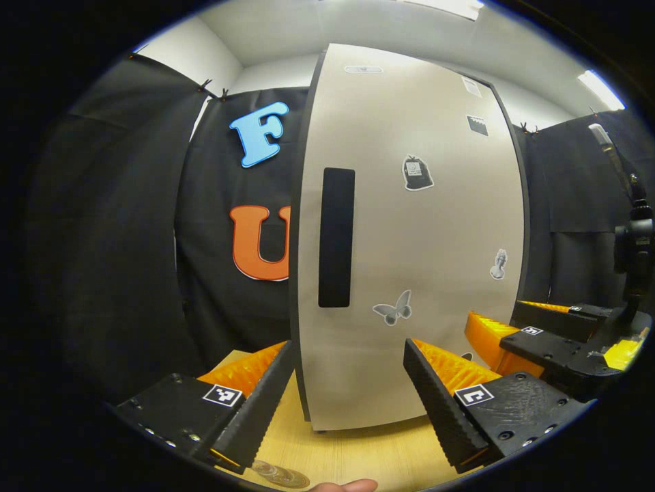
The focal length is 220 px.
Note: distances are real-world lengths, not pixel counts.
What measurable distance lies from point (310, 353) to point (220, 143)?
968 mm

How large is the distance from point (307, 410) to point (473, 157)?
0.542m

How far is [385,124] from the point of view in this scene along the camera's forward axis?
25.1cm

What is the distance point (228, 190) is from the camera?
2.581 ft

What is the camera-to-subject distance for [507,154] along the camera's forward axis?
0.238 m

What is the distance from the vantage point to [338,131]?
256 millimetres

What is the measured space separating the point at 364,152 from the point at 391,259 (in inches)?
6.27

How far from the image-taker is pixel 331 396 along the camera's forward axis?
0.898 ft

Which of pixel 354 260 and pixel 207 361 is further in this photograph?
pixel 207 361

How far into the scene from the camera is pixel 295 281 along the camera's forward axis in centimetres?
26.3

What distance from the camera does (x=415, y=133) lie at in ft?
0.817

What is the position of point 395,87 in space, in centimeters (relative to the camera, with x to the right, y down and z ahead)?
(9.6, -28.9, 24.9)

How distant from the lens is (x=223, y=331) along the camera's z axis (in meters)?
0.778

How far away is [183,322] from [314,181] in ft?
2.785

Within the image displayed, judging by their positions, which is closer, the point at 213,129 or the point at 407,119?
the point at 407,119

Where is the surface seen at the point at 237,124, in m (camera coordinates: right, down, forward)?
(-0.427, -0.616, 0.789)

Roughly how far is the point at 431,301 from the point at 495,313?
126mm

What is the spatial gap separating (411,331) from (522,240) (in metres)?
0.241

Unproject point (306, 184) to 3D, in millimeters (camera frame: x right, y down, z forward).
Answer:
(-27, -86, 259)

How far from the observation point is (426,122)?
0.247 meters

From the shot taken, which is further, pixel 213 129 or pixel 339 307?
pixel 213 129
